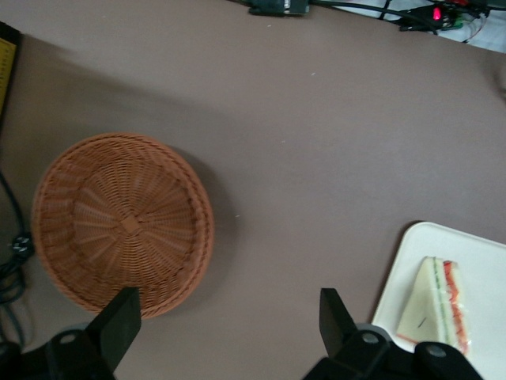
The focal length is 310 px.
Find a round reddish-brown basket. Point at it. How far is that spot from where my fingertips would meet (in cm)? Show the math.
Where the fingertips would meet: pixel (232, 292), depth ≈ 16.3 cm
Round reddish-brown basket: pixel (122, 219), depth ≈ 50.5 cm
Ahead = object depth − fingertip depth = 50.5 − 16.3 = 34.2 cm
Right of the fingertips ≈ -20.7 cm
Down from the fingertips ≈ -1.0 cm
Total distance = √(ahead² + right² + down²) = √(34.2² + (-20.7)² + (-1.0)²) = 40.0 cm
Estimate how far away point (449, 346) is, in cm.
9.6
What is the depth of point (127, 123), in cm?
51.0
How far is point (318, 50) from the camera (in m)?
0.475
